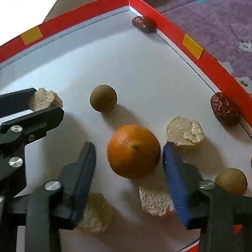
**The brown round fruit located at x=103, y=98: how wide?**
21 mm

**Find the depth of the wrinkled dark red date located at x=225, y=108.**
137 mm

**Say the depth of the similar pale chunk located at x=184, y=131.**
130 mm

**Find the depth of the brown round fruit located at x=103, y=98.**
144 mm

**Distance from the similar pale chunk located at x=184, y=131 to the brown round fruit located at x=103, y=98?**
63 mm

